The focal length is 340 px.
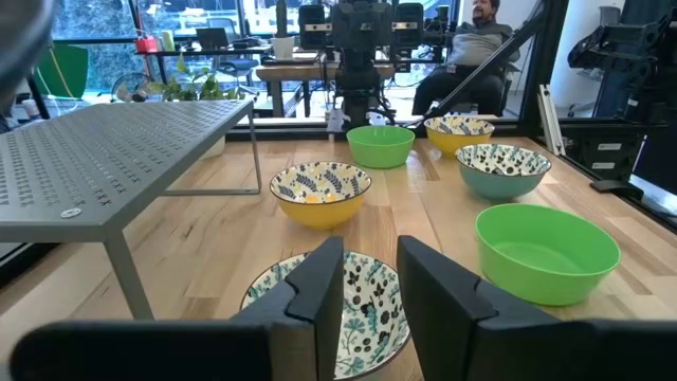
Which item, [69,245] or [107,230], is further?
[69,245]

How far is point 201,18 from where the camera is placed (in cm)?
353.5

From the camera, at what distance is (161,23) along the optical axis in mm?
3545

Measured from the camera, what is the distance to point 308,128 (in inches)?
29.23

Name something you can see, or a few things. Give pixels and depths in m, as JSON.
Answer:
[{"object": "table", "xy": [423, 217], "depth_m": 0.438}]

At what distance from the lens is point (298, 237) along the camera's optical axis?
1.330 ft

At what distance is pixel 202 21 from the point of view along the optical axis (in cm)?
354.4

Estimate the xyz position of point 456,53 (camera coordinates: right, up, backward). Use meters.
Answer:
(0.844, 1.024, -2.487)

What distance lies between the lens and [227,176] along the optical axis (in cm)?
57.2

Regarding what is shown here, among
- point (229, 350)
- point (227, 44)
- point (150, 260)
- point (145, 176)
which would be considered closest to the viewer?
point (229, 350)

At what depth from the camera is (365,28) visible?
0.502m

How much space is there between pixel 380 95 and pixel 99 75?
4328 millimetres

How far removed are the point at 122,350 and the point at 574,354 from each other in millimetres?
49

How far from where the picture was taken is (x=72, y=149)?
293mm

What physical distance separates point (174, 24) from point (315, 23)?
12.454ft

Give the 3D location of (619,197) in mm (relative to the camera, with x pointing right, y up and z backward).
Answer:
(389, -5, -473)

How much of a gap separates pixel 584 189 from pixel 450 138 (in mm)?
211

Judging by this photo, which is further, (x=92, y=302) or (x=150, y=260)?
(x=150, y=260)
